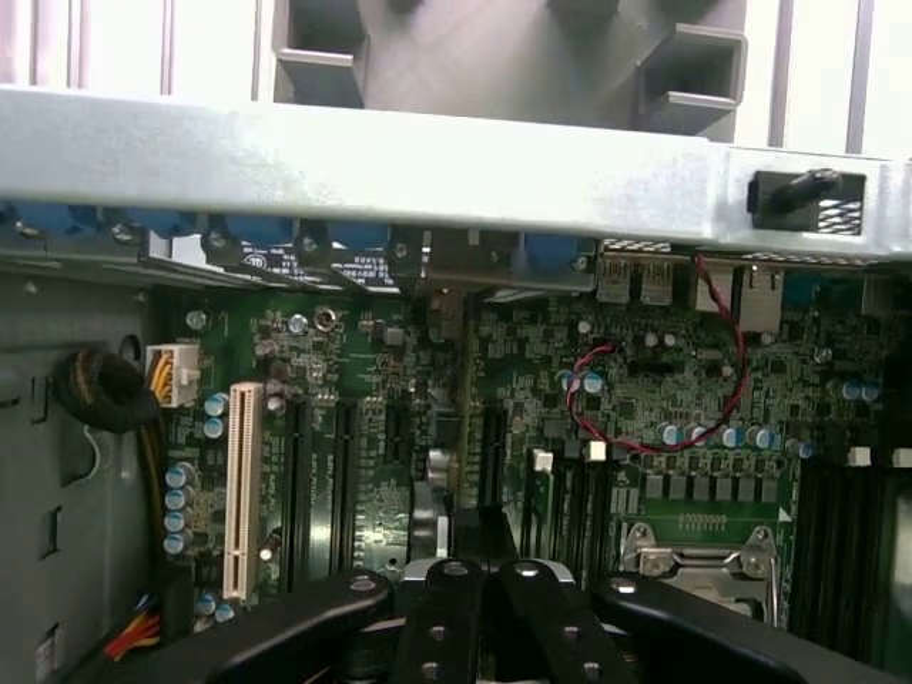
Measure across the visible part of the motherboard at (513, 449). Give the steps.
Actual span: about 29.3 cm
Endpoints: (168, 451), (863, 448)
Span in the image = sqrt((863 - 168)^2 + (451 - 448)^2) = 695 px
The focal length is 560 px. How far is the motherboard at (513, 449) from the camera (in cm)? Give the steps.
Distance from the camera = focal length * actual span / span in the image = 560 * 29.3 / 695 = 23.6 cm
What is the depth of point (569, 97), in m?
0.25
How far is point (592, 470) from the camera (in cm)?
24.1
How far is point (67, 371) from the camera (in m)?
0.17
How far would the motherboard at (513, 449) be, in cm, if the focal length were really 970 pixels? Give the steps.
Distance from the camera = focal length * actual span / span in the image = 970 * 29.3 / 695 = 40.9 cm
